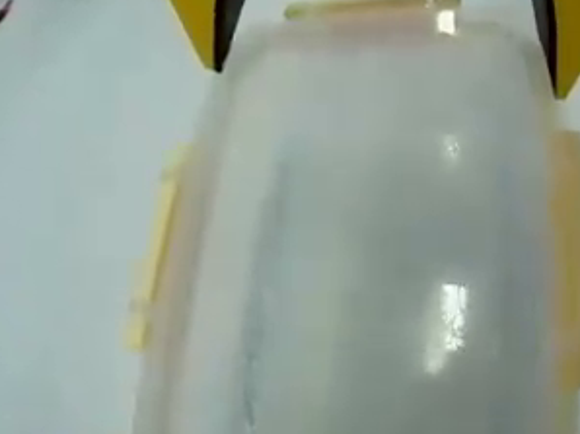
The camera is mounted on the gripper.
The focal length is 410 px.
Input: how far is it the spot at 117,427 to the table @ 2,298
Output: The distance is about 15.1 centimeters.
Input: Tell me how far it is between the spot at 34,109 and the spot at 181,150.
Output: 23.0 centimeters or so.
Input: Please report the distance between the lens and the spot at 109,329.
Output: Roughly 19.7 centimeters.
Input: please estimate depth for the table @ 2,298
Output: It's roughly 24.5 centimeters from the lens.
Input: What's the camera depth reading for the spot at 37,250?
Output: Close to 24.6 centimeters.
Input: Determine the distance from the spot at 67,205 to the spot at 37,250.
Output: Close to 3.7 centimeters.
